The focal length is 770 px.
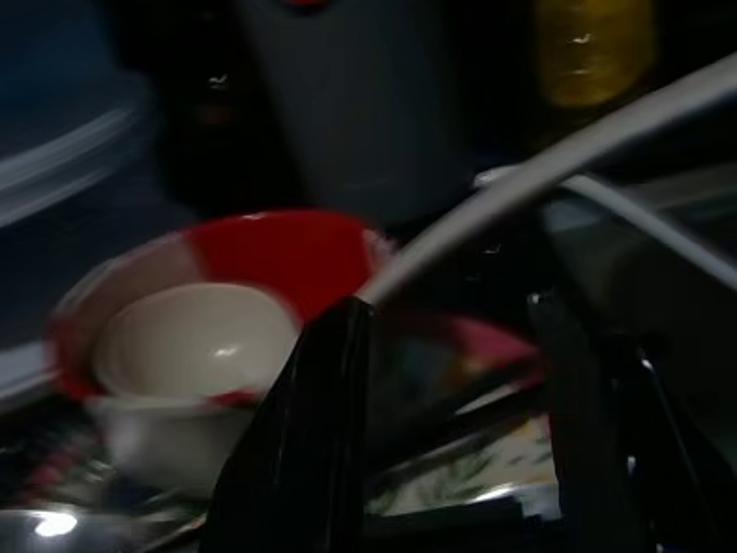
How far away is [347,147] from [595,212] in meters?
0.16

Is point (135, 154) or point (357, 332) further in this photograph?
point (135, 154)

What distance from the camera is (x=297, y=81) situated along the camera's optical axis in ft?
1.34

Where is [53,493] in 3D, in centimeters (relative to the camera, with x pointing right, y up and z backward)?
(-11.5, -7.9, -28.8)

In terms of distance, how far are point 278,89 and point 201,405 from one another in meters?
0.25

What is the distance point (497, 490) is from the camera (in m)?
0.24

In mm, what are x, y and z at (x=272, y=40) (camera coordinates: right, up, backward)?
(-51, 126, -400)

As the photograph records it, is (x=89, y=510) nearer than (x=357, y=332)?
No

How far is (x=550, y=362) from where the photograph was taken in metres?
0.10

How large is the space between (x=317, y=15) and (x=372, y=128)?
69 mm

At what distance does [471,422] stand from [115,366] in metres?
0.13

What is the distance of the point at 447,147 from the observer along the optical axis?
1.449 ft

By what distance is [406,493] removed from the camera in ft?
0.83

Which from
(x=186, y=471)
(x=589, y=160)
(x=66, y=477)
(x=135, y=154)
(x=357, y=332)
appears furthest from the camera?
(x=135, y=154)

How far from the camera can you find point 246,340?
30.9 centimetres

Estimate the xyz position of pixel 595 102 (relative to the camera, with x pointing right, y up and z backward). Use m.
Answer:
(0.146, 0.112, -0.482)

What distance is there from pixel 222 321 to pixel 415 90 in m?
0.18

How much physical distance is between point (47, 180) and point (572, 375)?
31.3 centimetres

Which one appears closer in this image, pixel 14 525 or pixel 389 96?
pixel 14 525

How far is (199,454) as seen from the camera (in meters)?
0.23

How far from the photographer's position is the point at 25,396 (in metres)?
0.37

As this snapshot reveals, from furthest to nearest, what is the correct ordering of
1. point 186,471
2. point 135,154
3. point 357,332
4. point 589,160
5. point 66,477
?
point 135,154
point 66,477
point 186,471
point 589,160
point 357,332

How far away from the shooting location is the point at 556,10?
0.46 meters
